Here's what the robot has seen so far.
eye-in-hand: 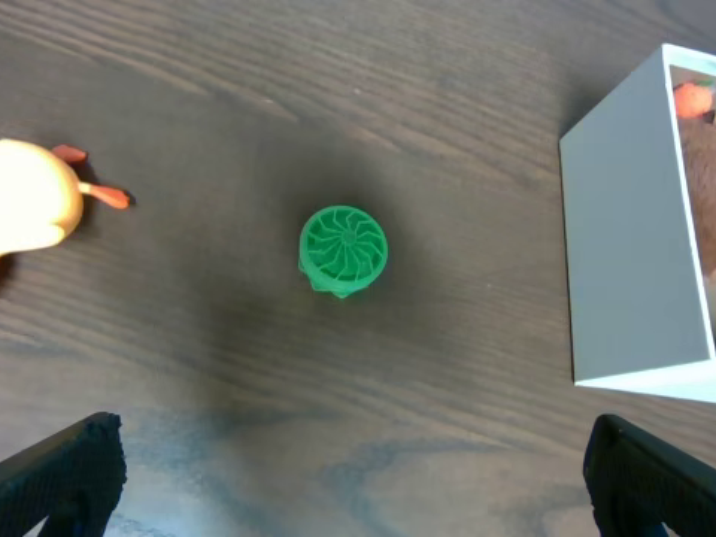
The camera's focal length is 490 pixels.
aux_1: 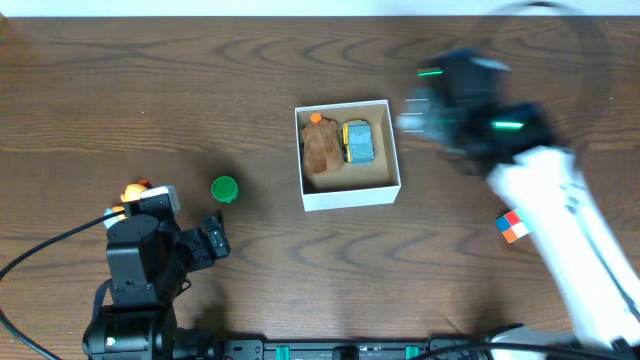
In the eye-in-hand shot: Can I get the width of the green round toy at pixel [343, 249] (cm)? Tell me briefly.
The real-world width of the green round toy at pixel [343, 249] is close to 5.1 centimetres.
